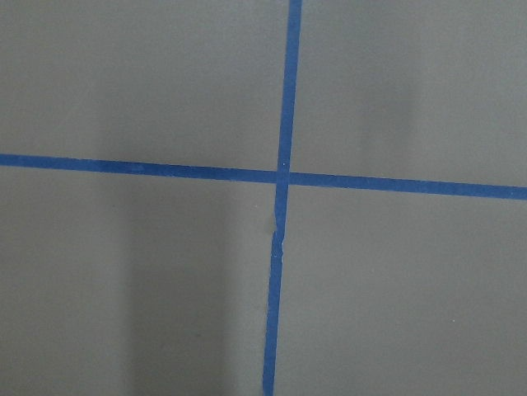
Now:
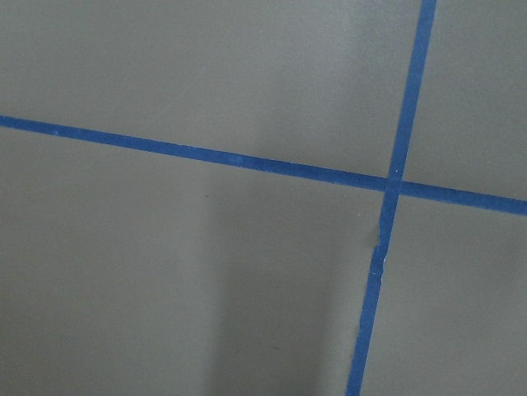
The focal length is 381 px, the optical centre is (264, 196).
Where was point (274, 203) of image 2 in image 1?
[179, 205]
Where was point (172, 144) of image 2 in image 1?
[71, 159]
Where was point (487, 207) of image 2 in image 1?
[360, 187]
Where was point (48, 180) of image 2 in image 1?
out of view
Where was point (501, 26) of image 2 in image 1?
[357, 29]
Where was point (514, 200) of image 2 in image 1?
[381, 179]
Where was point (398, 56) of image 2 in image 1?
[273, 60]
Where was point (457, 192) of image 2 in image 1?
[336, 177]
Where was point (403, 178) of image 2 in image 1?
[290, 170]
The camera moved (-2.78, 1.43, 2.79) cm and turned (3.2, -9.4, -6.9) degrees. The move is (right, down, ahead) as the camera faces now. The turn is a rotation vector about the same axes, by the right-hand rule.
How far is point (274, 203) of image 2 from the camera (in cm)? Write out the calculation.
Match in image 1: (179, 205)
Lens distortion: small
Corrected for the turn = (179, 205) rotated by (-3.2, 9.4, 6.9) degrees = (241, 220)
Disparity in x = 241 - 274 = -33 px
Pixels from centre = 241 - 264 = -23 px
Depth = (focal length · move right - pixels from centre · move ahead) / disparity = (381 · (-2.78) - (-23) · 2.79) / (-33) = (-1059.18 - (-64.17)) / (-33) = -995.01 / (-33) = 30.2 cm
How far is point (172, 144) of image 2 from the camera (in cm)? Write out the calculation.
Match in image 1: (71, 159)
Lens distortion: small
Corrected for the turn = (71, 159) rotated by (-3.2, 9.4, 6.9) degrees = (149, 164)
Disparity in x = 149 - 172 = -23 px
Pixels from centre = 149 - 264 = -115 px
Depth = (focal length · move right - pixels from centre · move ahead) / disparity = (381 · (-2.78) - (-115) · 2.79) / (-23) = (-1059.18 - (-320.85)) / (-23) = -738.33 / (-23) = 32.1 cm
